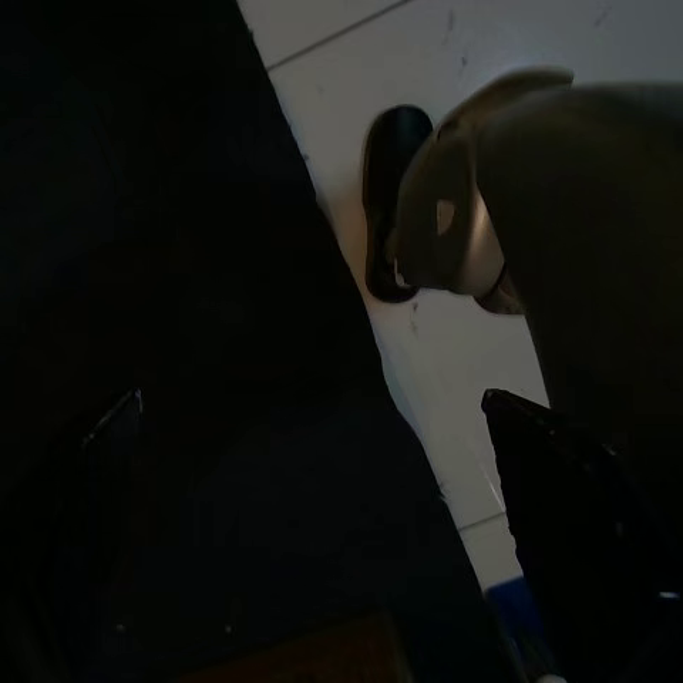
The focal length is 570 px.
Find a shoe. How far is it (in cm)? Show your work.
Location: (399, 134)
Edge pixels: (384, 300), (400, 107)
Size in pixels = √((400 - 384)² + (300 - 107)²) = 194 px
True size ≈ 18.2 cm
Depth = focal length · true size / size in pixels = 570 · 18.2 / 194 = 53.5 cm
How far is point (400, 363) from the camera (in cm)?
59.3
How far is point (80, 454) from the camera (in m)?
0.084
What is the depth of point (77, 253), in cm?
54.6
